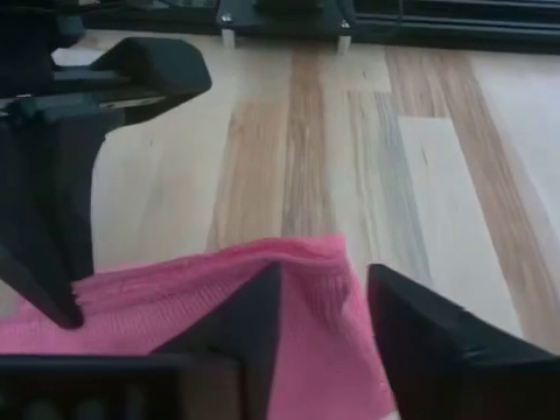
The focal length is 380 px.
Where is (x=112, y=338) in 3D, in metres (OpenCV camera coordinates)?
(-0.066, 0.051, 0.149)

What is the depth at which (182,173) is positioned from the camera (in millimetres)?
258

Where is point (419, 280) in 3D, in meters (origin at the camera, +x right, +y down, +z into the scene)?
(0.080, 0.040, 0.214)

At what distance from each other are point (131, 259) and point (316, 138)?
0.503ft

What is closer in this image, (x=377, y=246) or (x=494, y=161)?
(x=377, y=246)

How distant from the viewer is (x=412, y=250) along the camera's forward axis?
0.740 feet

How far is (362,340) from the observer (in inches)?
6.78

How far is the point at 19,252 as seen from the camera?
125 millimetres

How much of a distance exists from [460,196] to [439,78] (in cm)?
13.6

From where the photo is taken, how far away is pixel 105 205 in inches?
9.48

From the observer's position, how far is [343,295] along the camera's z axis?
170 mm

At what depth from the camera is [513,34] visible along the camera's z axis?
353mm

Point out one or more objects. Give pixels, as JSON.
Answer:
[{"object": "pink cloth", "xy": [194, 309]}]

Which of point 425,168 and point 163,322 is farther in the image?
point 425,168

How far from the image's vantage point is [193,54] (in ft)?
0.59

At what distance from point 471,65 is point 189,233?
0.986ft

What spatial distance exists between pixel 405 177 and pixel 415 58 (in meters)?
0.15

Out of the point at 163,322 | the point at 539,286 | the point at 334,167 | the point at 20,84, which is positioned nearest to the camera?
the point at 20,84
